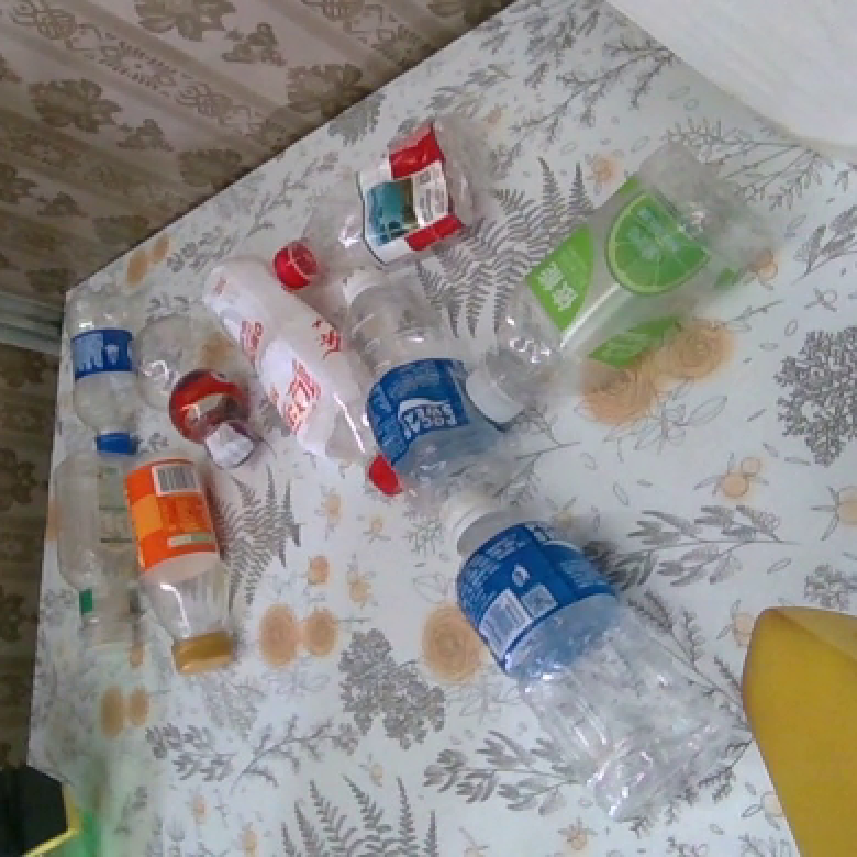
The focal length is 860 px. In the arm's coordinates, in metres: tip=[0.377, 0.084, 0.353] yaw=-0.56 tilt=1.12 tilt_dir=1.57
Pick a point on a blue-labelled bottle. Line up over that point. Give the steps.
Blue-labelled bottle: pixel (627, 719)
Going straight down, the gripper lands: right of the image
Gap right in the image: about -0.144 m
Gap up in the image: about -0.008 m
Image right, in the arm's axes = (cos(yaw), sin(yaw)) = (cos(-0.56), sin(-0.56)) = (0.847, -0.531)
Image up, in the arm's axes = (-sin(yaw), cos(yaw)) = (0.531, 0.847)
Move = gap right * image right + gap up * image up = -0.144 * (0.847, -0.531) + (-0.008) * (0.531, 0.847) = (-0.126, 0.070) m
New position = tip + move = (0.377, 0.084) + (-0.126, 0.070) = (0.251, 0.154) m
Length of the move = sqrt((-0.126)^2 + 0.070^2) = 0.144 m
Lined up before the move (within 0.02 m)? 0.144 >= 0.02, so no
